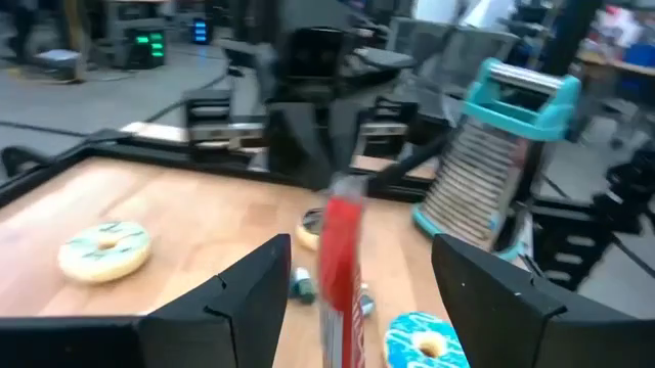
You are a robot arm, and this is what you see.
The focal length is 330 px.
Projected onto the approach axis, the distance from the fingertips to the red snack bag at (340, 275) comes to 2.0 cm.
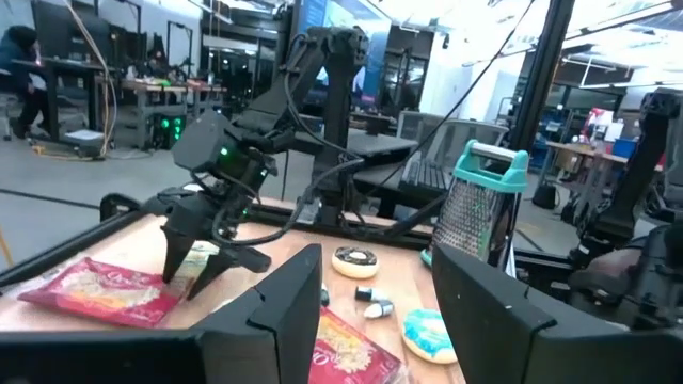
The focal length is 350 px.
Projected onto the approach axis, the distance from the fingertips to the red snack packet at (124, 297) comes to 25.6 cm.
